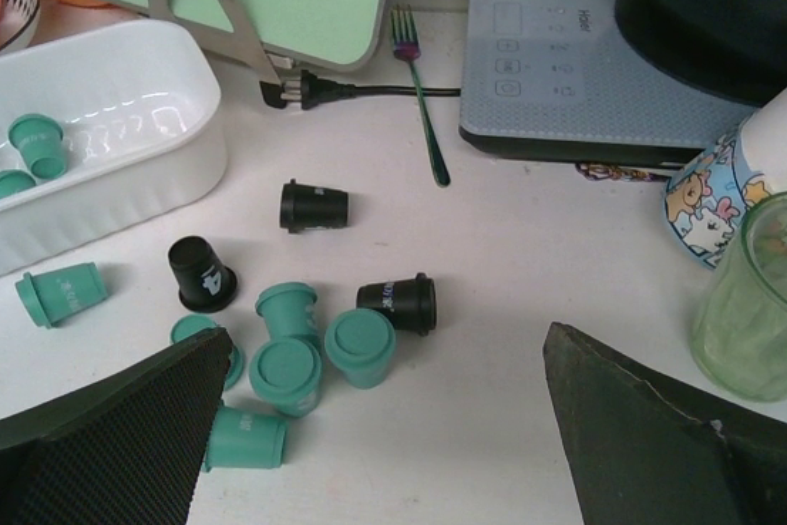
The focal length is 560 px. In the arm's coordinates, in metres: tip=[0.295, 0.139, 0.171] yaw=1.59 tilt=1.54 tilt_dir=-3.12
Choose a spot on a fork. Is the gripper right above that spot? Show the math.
Fork: at (406, 47)
Where the gripper would land: (399, 512)
Error right in the picture ≈ 0.010 m
Error up in the picture ≈ 0.385 m
Picture right, in the arm's axes = (cos(yaw), sin(yaw)) = (cos(1.59), sin(1.59)) = (-0.019, 1.000)
Picture up, in the arm's axes = (-sin(yaw), cos(yaw)) = (-1.000, -0.019)
Move = error right × picture right + error up × picture up = 0.010 × (-0.019, 1.000) + 0.385 × (-1.000, -0.019) = (-0.385, 0.003) m
New position = tip + move = (0.295, 0.139) + (-0.385, 0.003) = (-0.090, 0.142) m
Length of the move = √((-0.385)² + 0.003²) = 0.385 m
Lined up (within 0.02 m)? 0.385 ≥ 0.02, so no
